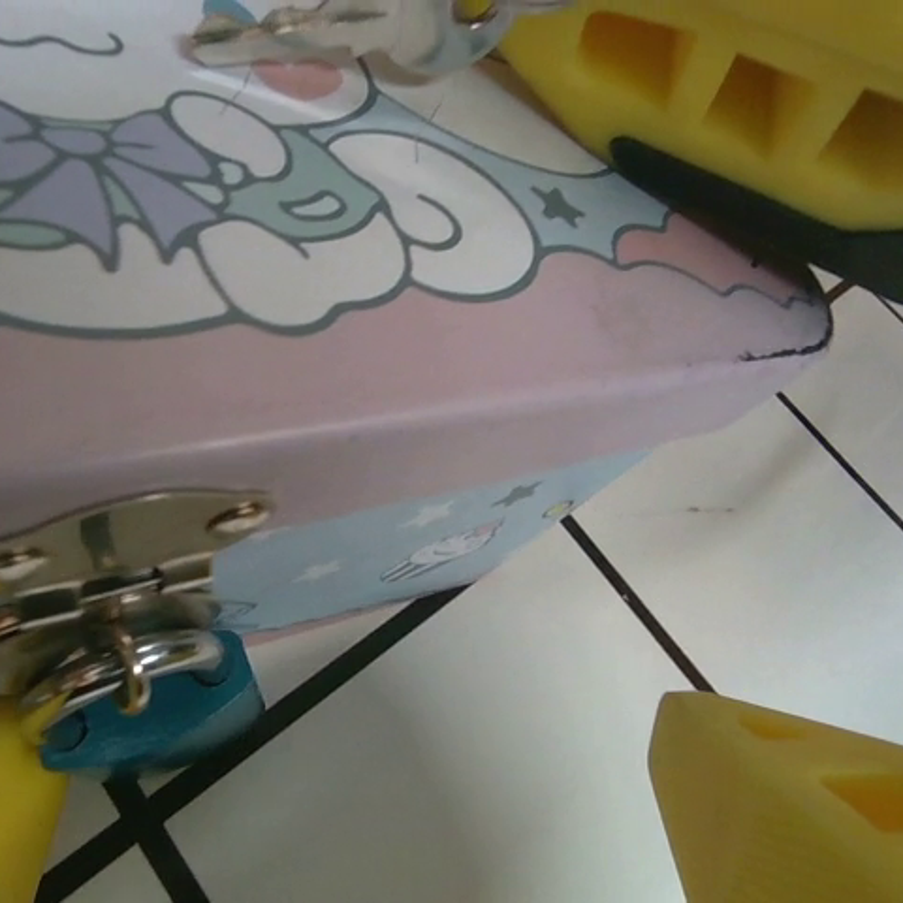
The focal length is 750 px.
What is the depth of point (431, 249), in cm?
6.4
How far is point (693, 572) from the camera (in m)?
0.162
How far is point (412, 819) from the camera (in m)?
0.113
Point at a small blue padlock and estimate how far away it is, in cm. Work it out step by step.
Location: (198, 706)
Endpoints: (72, 772), (250, 666)
Span in the image = √((250 − 72)² + (772 − 666)²) = 207 px
True span ≈ 2.4 cm
Distance = focal length × true span ÷ span in the image = 750 × 2.4 ÷ 207 = 8.7 cm
